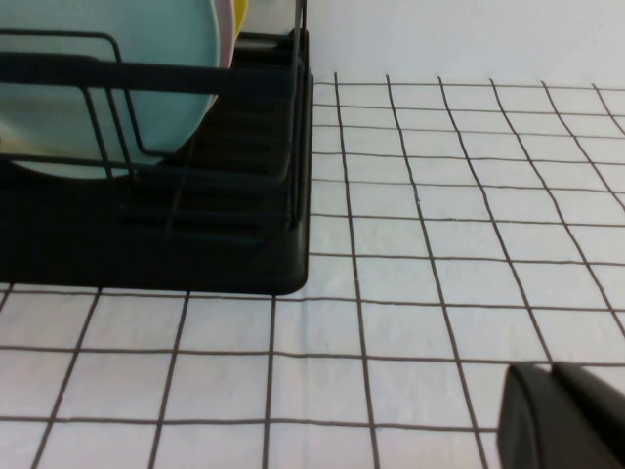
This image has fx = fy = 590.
1. Looking at this photo, would you say the spot at (307, 184) is nearer to the camera than the spot at (81, 61)? True or false?
False.
2. Where in the image do you see a rack, and how far from the camera (in cm)? If something is missing from the image, reply "absent".
(195, 205), 38 cm
